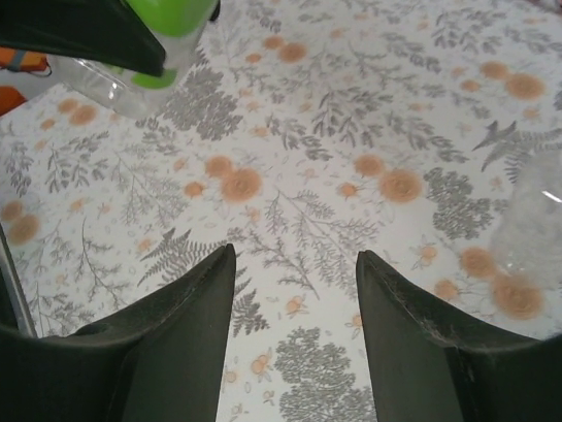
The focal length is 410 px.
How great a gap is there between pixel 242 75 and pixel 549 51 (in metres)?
0.382

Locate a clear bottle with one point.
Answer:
(556, 222)

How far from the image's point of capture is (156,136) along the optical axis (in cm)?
52.6

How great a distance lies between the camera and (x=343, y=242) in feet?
1.294

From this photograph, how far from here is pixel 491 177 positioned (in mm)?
395

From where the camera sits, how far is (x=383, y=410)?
0.102m

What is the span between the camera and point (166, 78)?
7.40 inches

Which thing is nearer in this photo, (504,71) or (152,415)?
(152,415)

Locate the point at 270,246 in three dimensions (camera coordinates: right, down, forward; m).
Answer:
(-0.010, 0.035, 0.410)

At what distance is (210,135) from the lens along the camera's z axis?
506mm

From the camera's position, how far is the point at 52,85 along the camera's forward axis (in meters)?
0.692

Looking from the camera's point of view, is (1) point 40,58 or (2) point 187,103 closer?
(2) point 187,103

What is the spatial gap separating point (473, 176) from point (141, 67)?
34.0 centimetres

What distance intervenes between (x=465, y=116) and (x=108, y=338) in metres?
0.458

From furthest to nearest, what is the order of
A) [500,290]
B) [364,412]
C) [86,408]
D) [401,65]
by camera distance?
1. [401,65]
2. [500,290]
3. [364,412]
4. [86,408]

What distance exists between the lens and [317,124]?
1.574ft

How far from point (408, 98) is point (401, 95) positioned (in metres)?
0.010

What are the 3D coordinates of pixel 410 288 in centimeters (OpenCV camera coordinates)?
(3.3, 2.0, 10.2)
